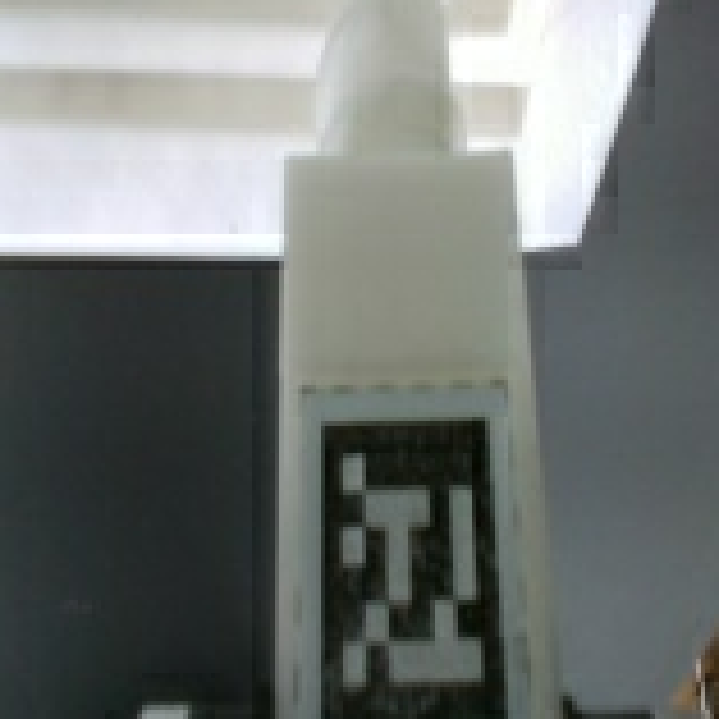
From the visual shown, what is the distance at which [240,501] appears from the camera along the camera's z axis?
0.817ft

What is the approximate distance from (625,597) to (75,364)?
22.8 cm

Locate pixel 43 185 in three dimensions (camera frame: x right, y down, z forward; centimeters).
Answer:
(-6.0, -1.8, 13.8)

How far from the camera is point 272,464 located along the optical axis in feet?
0.79

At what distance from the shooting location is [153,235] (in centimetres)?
14.6

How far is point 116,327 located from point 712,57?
160 mm

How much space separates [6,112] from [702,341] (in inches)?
7.87

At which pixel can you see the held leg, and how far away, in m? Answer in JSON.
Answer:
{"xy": [409, 464], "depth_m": 0.078}

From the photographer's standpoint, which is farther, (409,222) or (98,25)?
(98,25)

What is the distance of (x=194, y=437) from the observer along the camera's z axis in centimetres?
22.9

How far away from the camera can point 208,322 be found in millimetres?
206

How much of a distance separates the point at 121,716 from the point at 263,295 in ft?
0.56

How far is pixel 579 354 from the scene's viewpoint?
22.7 centimetres

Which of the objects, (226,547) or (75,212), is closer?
(75,212)

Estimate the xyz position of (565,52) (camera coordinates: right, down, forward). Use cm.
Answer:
(3.8, -3.2, 13.3)

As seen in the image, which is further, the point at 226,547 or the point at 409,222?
the point at 226,547

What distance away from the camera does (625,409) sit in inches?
9.61

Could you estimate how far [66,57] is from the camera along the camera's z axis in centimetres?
12.6
